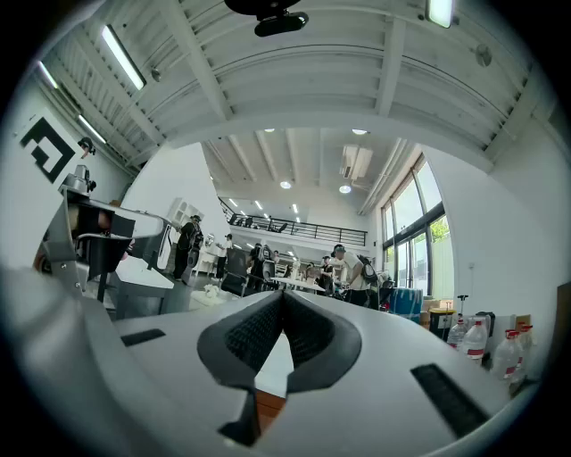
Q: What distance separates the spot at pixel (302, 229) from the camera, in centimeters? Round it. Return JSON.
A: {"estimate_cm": 652}
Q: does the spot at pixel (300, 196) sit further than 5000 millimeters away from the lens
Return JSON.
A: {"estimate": true}
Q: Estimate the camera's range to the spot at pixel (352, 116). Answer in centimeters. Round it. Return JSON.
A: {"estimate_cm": 107}
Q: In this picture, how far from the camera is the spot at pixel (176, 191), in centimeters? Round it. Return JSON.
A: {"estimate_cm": 284}
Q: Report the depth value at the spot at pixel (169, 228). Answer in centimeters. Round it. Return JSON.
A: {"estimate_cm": 187}
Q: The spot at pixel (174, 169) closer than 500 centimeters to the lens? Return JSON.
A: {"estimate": true}
